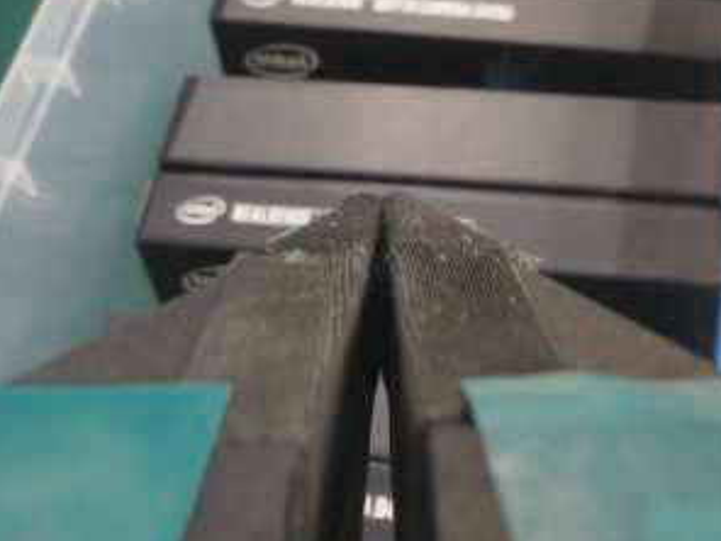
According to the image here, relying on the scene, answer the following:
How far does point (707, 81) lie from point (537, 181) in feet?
0.194

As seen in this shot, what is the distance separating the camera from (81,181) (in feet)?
1.249

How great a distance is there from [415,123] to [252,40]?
60 millimetres

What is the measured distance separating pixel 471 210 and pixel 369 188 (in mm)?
27

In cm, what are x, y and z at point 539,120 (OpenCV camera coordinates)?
(4.5, -3.8, 39.2)

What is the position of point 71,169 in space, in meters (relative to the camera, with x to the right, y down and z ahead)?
(-0.070, -0.024, 0.375)

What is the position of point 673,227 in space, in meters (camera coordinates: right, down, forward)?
(0.074, -0.010, 0.369)

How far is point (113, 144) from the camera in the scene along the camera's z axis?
0.397 meters

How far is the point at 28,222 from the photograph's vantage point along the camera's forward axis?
0.354 meters

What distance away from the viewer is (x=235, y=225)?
38.2cm

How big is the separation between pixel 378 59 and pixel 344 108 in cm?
2.9

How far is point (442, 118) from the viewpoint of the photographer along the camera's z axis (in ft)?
1.299

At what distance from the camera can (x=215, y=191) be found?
0.389 meters

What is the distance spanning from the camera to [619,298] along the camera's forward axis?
36.7cm

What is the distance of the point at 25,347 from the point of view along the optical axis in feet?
1.190

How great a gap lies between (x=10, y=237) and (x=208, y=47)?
127 millimetres

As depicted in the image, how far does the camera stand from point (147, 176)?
42.2 centimetres
